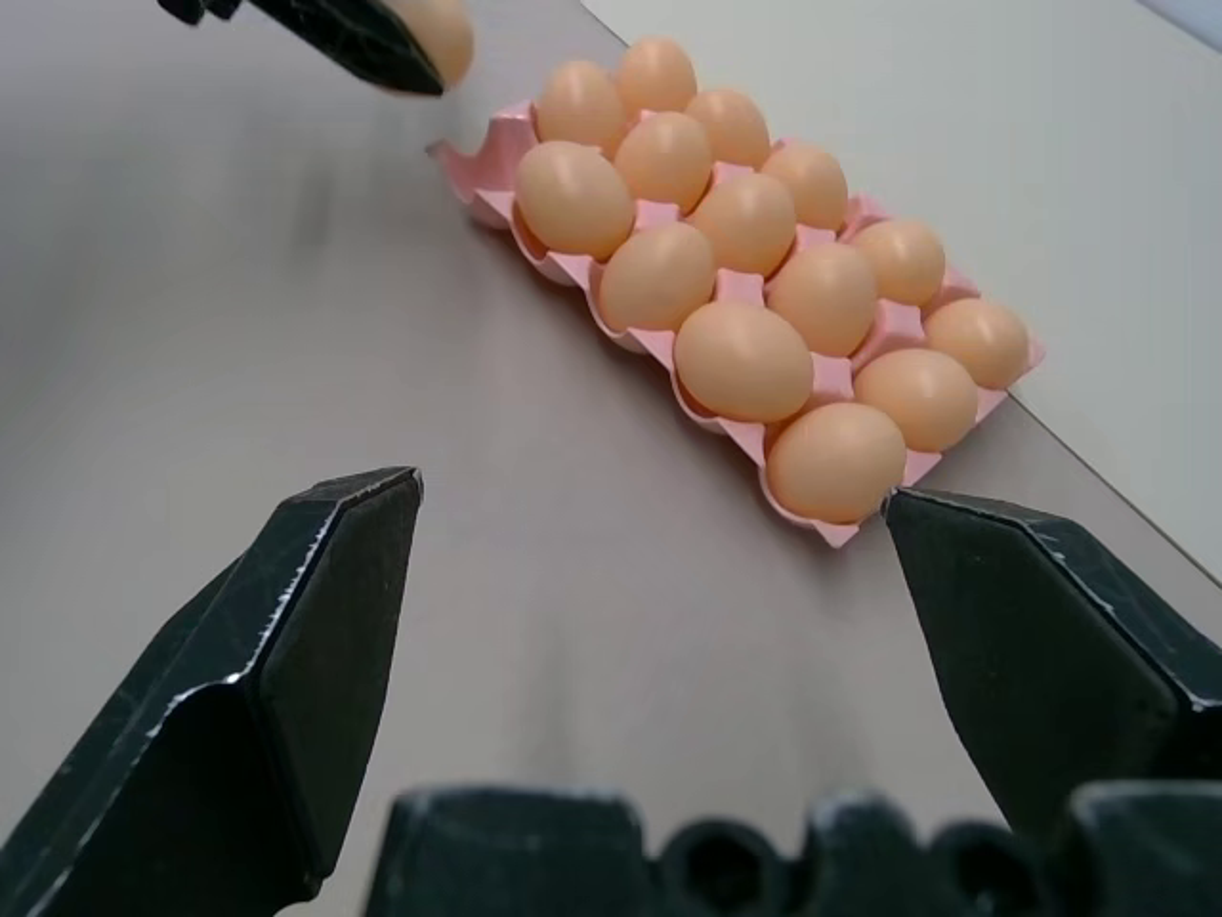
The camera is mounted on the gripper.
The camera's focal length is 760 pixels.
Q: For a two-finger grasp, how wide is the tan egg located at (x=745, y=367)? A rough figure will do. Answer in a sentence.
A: I'd estimate 5 centimetres.
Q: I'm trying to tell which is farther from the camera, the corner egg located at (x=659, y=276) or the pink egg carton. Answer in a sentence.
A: The more distant is the pink egg carton.
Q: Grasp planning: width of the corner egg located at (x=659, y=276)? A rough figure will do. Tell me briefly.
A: Just about 4 centimetres.
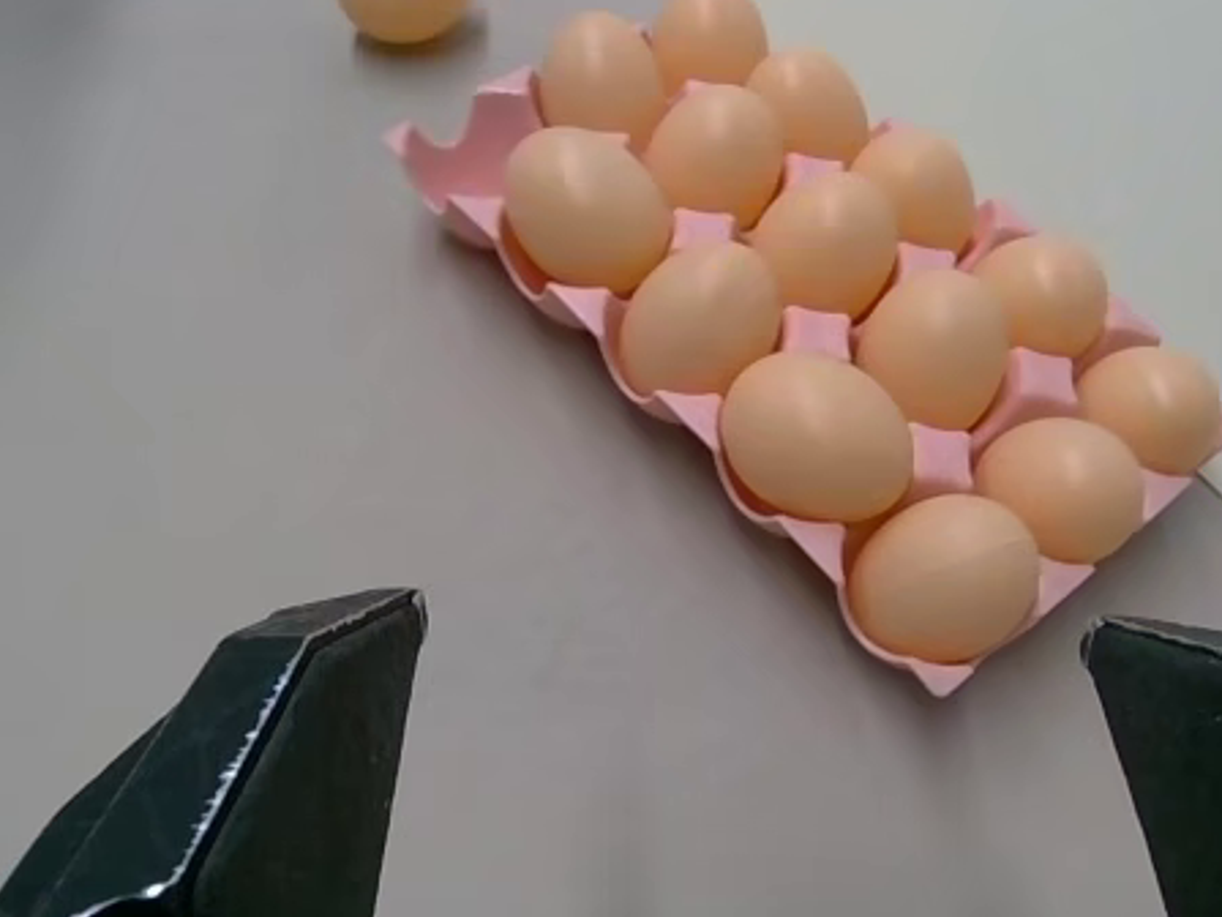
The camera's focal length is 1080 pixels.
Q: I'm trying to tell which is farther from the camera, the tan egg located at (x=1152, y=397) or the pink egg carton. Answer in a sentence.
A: The more distant is the pink egg carton.
